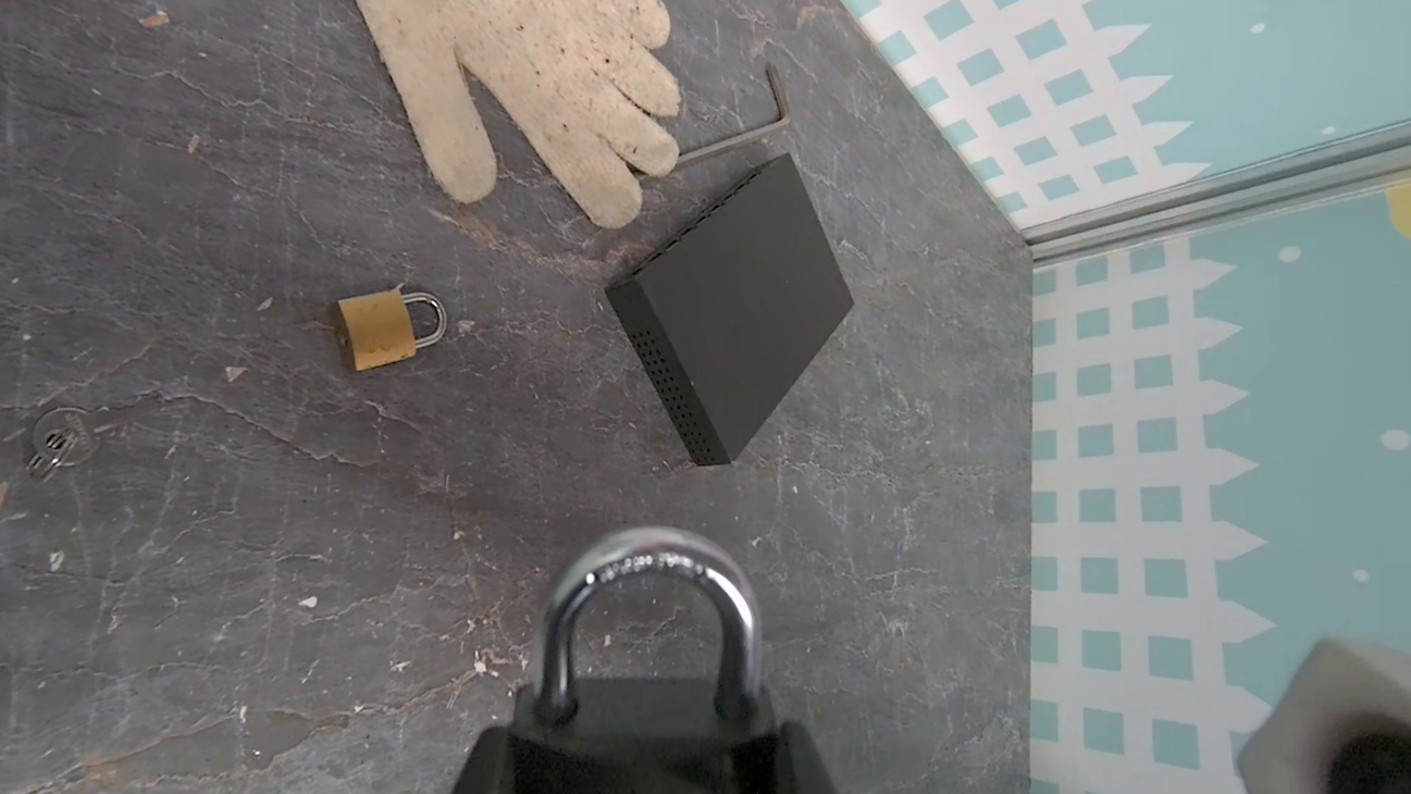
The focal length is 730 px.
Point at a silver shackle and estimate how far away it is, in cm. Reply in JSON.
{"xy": [658, 549], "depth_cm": 8.2}
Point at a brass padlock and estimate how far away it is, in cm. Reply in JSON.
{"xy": [375, 327], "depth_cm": 26.5}
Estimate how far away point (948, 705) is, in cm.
51.7
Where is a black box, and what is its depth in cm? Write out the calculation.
Position in the image: (731, 305)
Opposite edges: (679, 232), (797, 377)
Apparent span = √((797 - 679)² + (377 - 232)²) = 187 px
Real span ≈ 10.4 cm
Distance from the camera = focal length × real span / apparent span = 730 × 10.4 / 187 = 40.6 cm
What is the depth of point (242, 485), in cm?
23.8
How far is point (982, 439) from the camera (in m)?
0.621
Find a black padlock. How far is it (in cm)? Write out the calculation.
Position in the image: (644, 757)
Opposite edges: (511, 735), (772, 735)
Apparent span = 772 - 511 = 261 px
Real span ≈ 3.0 cm
Distance from the camera = focal length × real span / apparent span = 730 × 3.0 / 261 = 8.4 cm
